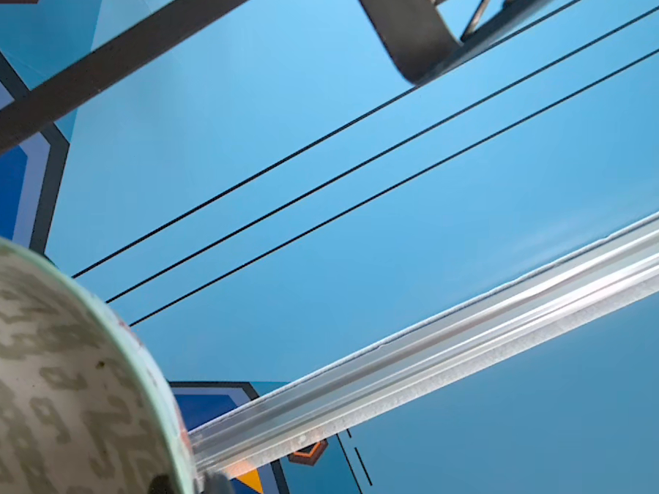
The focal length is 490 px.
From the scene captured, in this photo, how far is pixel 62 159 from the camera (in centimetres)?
27.2

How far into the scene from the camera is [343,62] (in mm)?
319

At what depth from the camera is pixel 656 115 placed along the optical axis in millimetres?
472

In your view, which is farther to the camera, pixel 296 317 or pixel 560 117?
pixel 296 317

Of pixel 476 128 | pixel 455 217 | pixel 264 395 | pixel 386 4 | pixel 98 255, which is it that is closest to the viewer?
pixel 386 4

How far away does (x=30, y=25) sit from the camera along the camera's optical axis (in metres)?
0.220

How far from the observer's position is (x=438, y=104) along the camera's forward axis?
0.375 metres

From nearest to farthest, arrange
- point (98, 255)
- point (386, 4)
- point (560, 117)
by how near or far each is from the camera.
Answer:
1. point (386, 4)
2. point (98, 255)
3. point (560, 117)

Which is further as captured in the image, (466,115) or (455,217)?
(455,217)

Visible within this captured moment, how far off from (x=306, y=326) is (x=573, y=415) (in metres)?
0.236

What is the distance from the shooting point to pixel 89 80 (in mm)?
138

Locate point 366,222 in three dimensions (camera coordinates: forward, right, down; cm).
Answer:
(42.1, 2.4, -2.0)

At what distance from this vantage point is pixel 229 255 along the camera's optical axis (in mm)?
383

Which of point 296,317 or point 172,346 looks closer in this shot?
point 172,346

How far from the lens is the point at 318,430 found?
0.527m

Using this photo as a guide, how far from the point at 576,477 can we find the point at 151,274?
0.379m

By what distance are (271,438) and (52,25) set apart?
0.424 metres

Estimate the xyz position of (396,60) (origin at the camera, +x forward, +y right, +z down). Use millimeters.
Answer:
(156, 18, -52)

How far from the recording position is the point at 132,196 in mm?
312

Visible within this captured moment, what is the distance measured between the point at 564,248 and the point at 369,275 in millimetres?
199

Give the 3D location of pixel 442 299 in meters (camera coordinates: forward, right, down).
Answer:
(0.534, 0.101, 0.047)

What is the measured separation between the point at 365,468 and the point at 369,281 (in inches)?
6.81

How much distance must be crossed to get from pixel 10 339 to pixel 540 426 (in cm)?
48.3
